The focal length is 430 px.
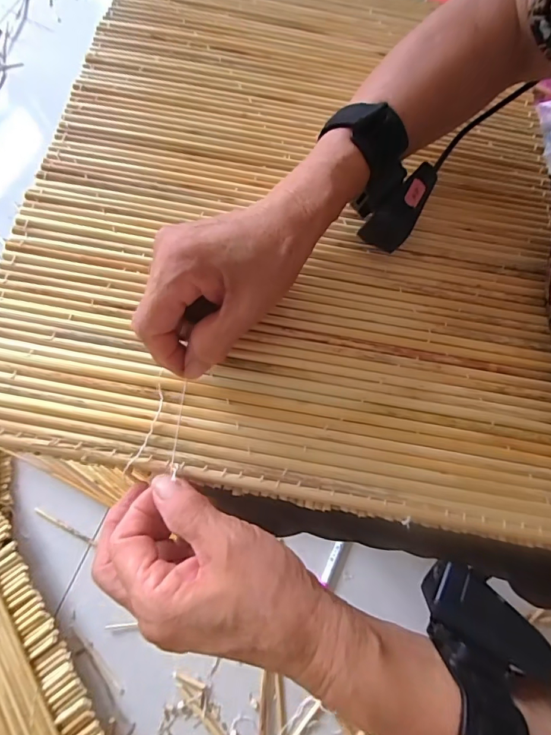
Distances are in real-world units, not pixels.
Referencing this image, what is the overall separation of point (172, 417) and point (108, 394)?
0.146 feet

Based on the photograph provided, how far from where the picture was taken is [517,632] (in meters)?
0.259

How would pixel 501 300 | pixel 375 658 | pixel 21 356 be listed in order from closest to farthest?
1. pixel 375 658
2. pixel 21 356
3. pixel 501 300

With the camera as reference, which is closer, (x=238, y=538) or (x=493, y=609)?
(x=238, y=538)

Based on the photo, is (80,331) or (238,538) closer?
(238,538)

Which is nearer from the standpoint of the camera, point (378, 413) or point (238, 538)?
point (238, 538)

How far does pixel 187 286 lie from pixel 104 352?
0.100m

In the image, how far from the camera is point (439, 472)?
0.287 m

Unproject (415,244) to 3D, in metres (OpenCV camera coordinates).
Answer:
(0.111, -0.099, 0.329)

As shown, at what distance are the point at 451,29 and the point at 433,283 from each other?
0.171m

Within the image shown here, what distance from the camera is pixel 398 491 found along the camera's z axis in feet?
0.929

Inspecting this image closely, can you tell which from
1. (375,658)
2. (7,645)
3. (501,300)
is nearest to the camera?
(375,658)

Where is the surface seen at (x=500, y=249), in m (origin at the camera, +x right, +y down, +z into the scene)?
(0.181, -0.096, 0.335)

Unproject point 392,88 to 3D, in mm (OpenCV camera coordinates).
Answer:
(77, -183, 261)

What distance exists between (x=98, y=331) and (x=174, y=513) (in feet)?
0.430

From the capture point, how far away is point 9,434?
27.9 centimetres

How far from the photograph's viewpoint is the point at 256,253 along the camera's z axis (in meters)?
0.237

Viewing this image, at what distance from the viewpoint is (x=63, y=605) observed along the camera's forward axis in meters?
0.690

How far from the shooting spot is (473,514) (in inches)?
11.11

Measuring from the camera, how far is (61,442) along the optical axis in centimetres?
27.9

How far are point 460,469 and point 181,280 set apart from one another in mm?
212

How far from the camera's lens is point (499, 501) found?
0.936 feet

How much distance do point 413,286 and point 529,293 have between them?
9.4 centimetres
